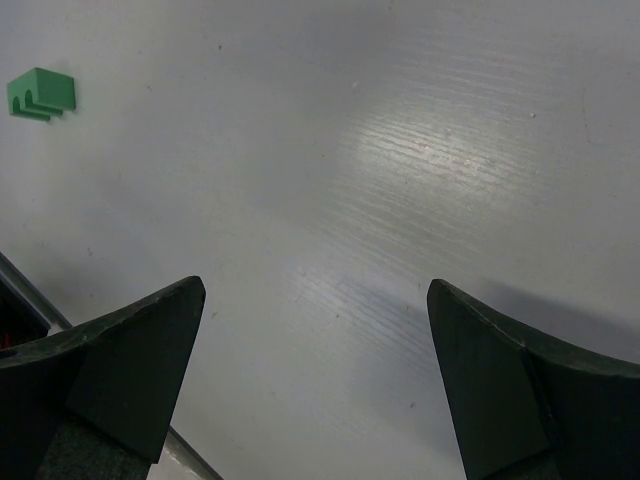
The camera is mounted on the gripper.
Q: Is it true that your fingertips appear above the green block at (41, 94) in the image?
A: no
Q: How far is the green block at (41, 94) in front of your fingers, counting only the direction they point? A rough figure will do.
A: 22 centimeters
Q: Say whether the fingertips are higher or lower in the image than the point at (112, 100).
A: lower
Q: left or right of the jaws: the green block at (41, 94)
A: left
